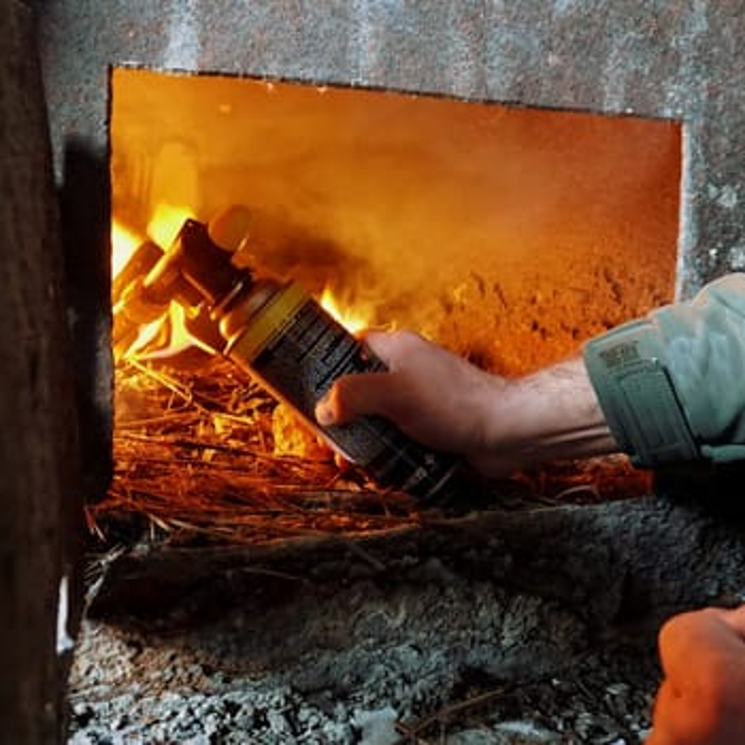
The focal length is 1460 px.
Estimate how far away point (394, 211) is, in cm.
106.8
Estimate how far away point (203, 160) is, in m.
1.045
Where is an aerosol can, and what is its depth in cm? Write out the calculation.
Location: (292, 350)
Edges: (177, 235), (439, 497)
Apparent size = sqrt((439 - 177)^2 + (497 - 235)^2) = 371 px
True size ≈ 21.2 cm
Depth = focal length * true size / apparent size = 1460 * 21.2 / 371 = 83.4 cm
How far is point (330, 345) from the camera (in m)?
0.832
